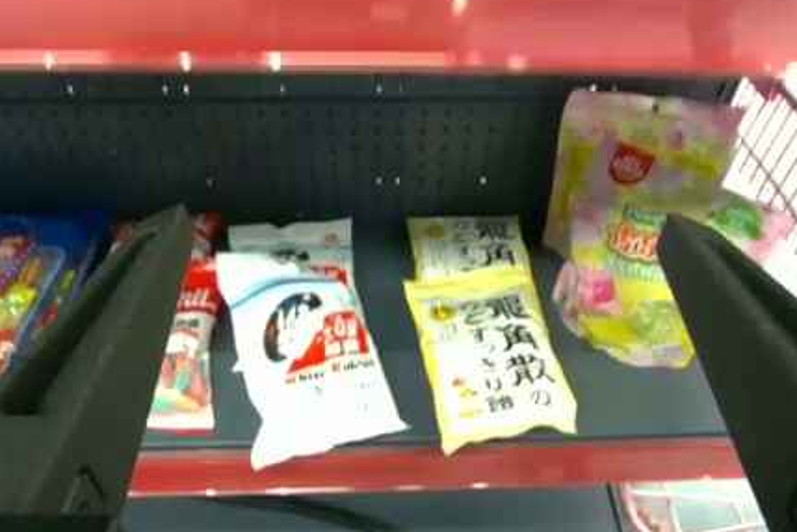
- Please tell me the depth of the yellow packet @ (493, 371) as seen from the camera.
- 0.544 metres
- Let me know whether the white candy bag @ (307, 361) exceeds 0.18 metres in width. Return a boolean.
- False
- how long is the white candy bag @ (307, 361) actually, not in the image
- 0.173 metres
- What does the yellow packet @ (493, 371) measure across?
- 0.116 metres
